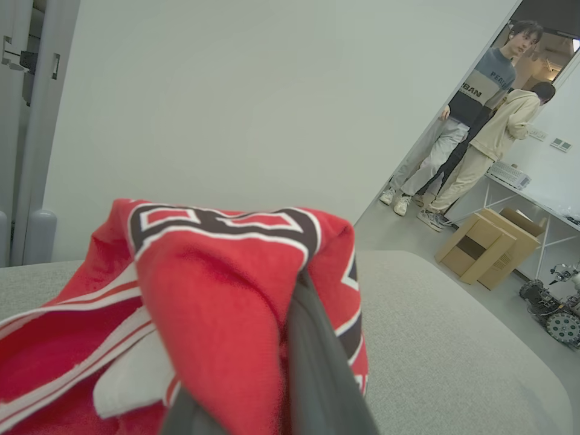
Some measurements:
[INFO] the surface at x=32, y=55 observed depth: 34.5 cm.
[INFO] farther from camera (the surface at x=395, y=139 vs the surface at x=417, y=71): The surface at x=395, y=139.
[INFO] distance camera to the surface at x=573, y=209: 291.8 cm.
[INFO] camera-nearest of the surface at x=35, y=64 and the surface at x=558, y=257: The surface at x=35, y=64.
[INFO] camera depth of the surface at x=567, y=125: 295.0 cm.
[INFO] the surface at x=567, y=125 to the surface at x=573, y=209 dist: 78.7 cm.
